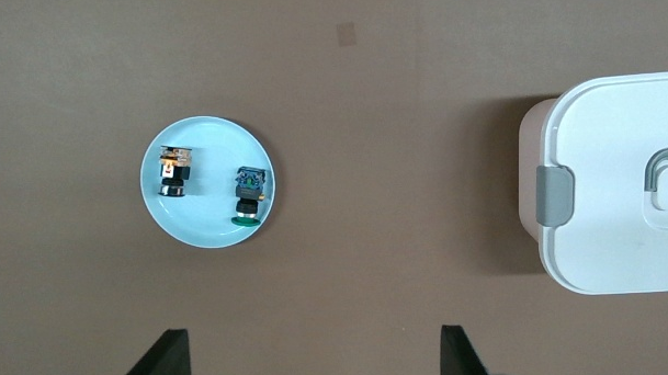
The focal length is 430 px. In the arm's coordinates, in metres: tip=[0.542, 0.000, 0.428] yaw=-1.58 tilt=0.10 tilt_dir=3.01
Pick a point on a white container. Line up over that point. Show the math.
White container: pixel (606, 148)
Where the gripper would land: (341, 159)
Error right in the picture ≈ 0.282 m
Error up in the picture ≈ 0.030 m
Picture right, in the arm's axes = (cos(yaw), sin(yaw)) = (cos(-1.58), sin(-1.58)) = (-0.009, -1.000)
Picture up, in the arm's axes = (-sin(yaw), cos(yaw)) = (1.000, -0.009)
Move = error right × picture right + error up × picture up = 0.282 × (-0.009, -1.000) + 0.030 × (1.000, -0.009) = (0.027, -0.282) m
Goal = tip + move = (0.542, 0.000) + (0.027, -0.282) = (0.569, -0.282) m
Distance to move = √(0.027² + (-0.282)²) = 0.283 m
Lined up before the move (within 0.02 m)? 0.283 ≥ 0.02, so no
